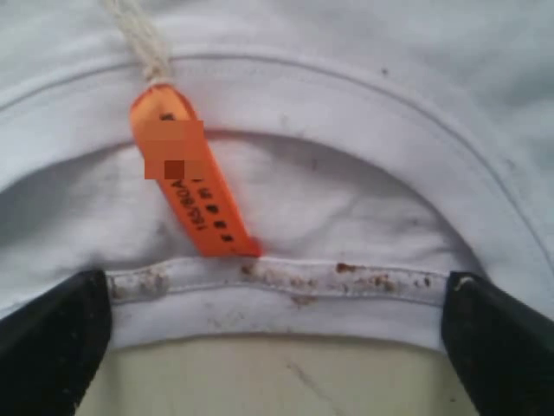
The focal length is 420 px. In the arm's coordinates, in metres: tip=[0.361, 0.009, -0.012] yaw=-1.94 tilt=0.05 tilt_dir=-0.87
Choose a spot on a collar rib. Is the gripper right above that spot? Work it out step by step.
Collar rib: pixel (286, 286)
Spot straight below the gripper: (281, 302)
Gap right in the image ≈ 0.001 m
Gap up in the image ≈ 0.009 m
Image right, in the arm's axes = (cos(yaw), sin(yaw)) = (cos(-1.94), sin(-1.94)) = (-0.361, -0.933)
Image up, in the arm's axes = (-sin(yaw), cos(yaw)) = (0.933, -0.361)
Move = gap right × image right + gap up × image up = 0.001 × (-0.361, -0.933) + 0.009 × (0.933, -0.361) = (0.008, -0.004) m
Target = tip + move = (0.361, 0.009) + (0.008, -0.004) = (0.369, 0.005) m
Distance to move = √(0.008² + (-0.004)²) = 0.009 m
Lined up (within 0.02 m)? 0.009 < 0.02, so yes
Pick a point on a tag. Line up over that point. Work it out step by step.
Tag: pixel (190, 181)
Spot straight below the gripper: (281, 302)
Gap right in the image ≈ -0.021 m
Gap up in the image ≈ 0.040 m
Image right, in the arm's axes = (cos(yaw), sin(yaw)) = (cos(-1.94), sin(-1.94)) = (-0.361, -0.933)
Image up, in the arm's axes = (-sin(yaw), cos(yaw)) = (0.933, -0.361)
Move = gap right × image right + gap up × image up = -0.021 × (-0.361, -0.933) + 0.040 × (0.933, -0.361) = (0.045, 0.005) m
Target = tip + move = (0.361, 0.009) + (0.045, 0.005) = (0.406, 0.014) m
Distance to move = √(0.045² + 0.005²) = 0.045 m
Lined up already (within 0.02 m)? 0.045 ≥ 0.02, so no
